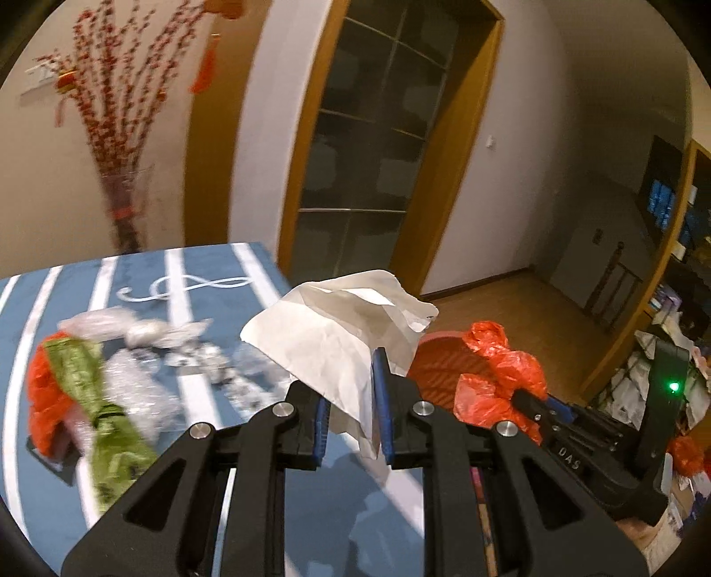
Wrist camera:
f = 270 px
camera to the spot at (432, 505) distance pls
4.5 centimeters, roughly.

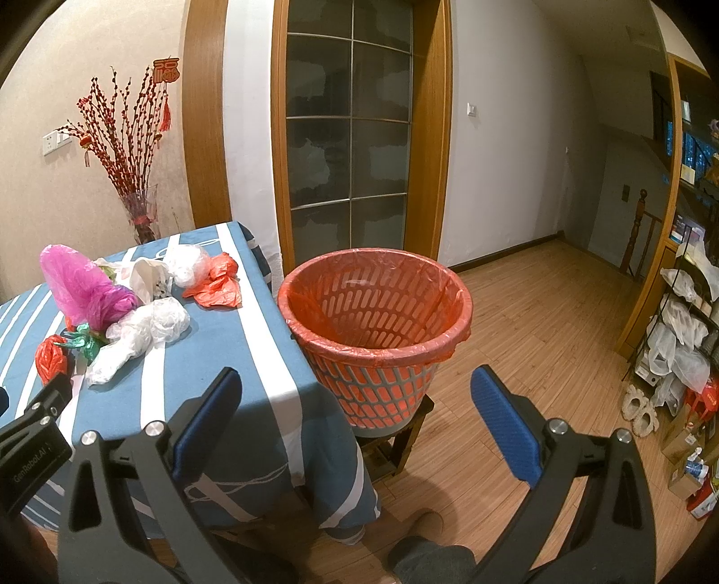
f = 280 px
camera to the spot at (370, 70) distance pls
122.1 centimeters, roughly.

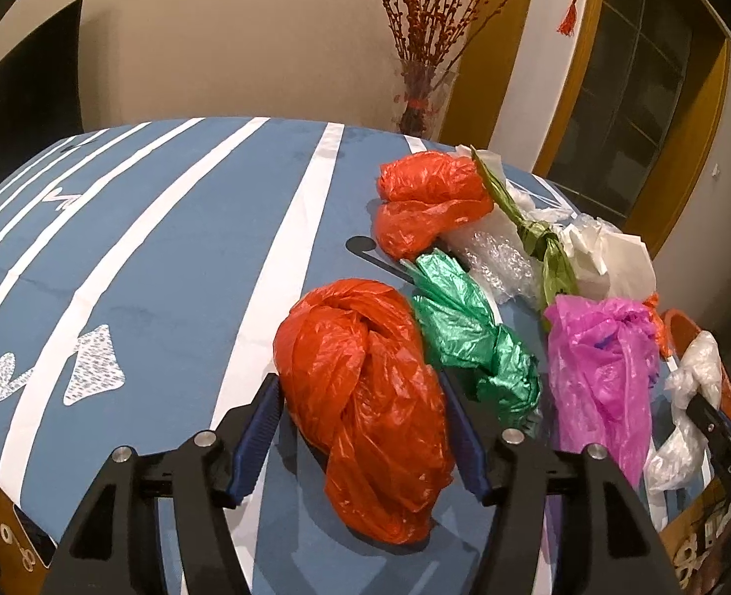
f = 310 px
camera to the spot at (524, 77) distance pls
65.6 centimeters, roughly.

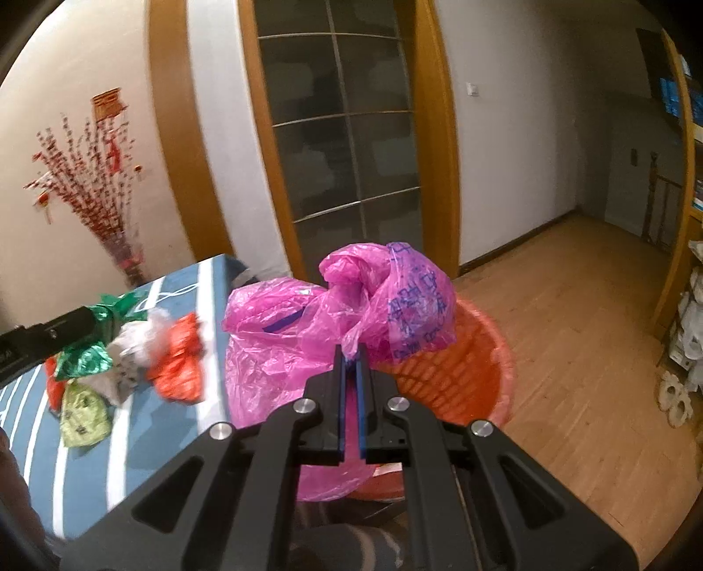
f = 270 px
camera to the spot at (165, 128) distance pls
65.4 centimeters, roughly.

